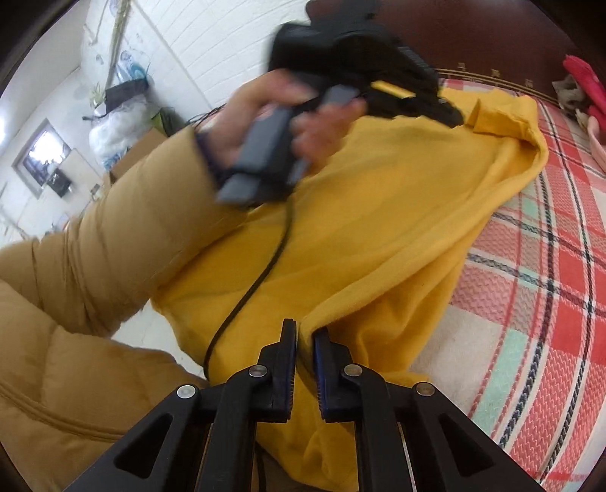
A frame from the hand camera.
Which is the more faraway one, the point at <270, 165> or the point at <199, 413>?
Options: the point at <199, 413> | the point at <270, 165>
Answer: the point at <270, 165>
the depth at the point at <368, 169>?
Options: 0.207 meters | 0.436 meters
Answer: 0.207 meters
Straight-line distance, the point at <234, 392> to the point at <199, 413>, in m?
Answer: 0.015 meters
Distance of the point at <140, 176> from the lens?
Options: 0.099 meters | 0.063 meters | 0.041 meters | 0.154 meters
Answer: 0.154 meters
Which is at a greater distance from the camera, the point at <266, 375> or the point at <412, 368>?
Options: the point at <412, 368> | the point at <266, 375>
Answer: the point at <412, 368>
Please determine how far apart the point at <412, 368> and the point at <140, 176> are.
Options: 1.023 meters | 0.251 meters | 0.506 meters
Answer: 0.251 meters
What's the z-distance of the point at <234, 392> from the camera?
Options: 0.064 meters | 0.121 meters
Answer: 0.064 meters
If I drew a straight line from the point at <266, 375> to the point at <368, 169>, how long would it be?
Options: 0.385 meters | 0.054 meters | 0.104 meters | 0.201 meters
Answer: 0.201 meters
